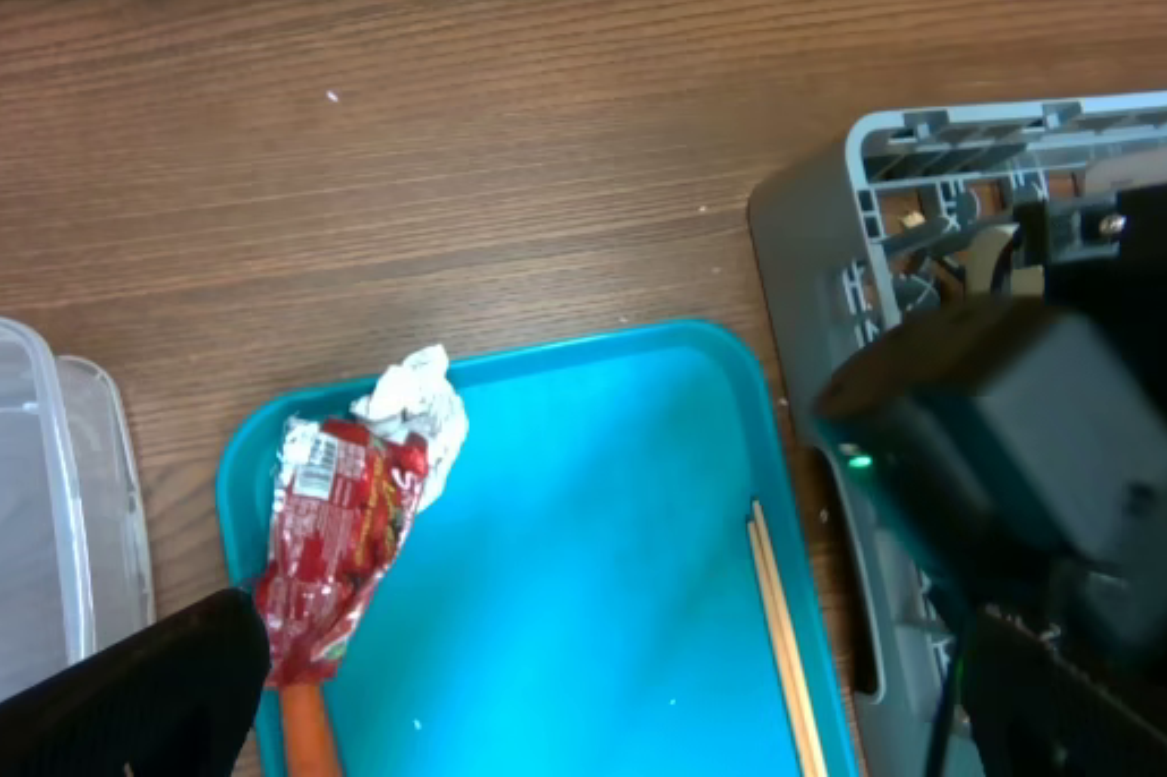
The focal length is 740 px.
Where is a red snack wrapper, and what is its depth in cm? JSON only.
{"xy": [354, 474], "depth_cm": 35.9}
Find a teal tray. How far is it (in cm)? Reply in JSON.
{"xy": [560, 653], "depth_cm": 40.5}
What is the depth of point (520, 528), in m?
0.408
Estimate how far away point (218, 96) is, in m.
0.400
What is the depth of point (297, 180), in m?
0.405
